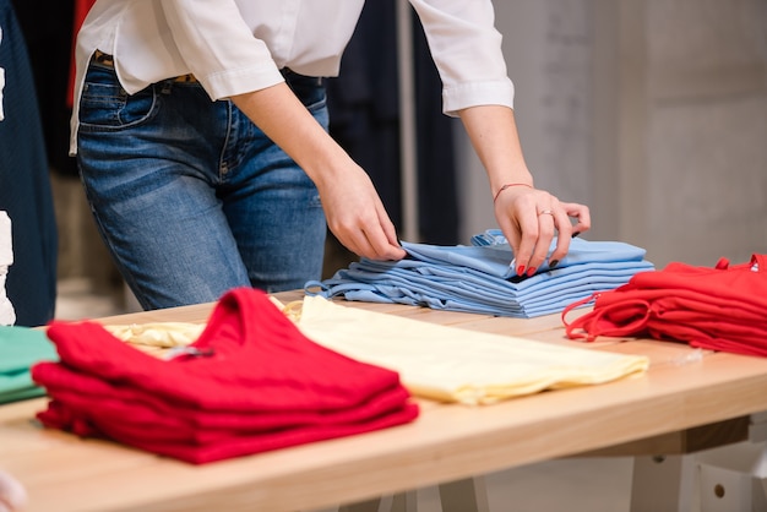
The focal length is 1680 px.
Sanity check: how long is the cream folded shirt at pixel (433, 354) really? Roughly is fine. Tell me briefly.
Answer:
Along its longest axis, the cream folded shirt at pixel (433, 354) measures 0.5 metres.
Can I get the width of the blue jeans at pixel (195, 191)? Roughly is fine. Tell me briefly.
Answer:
The blue jeans at pixel (195, 191) measures 0.4 metres across.
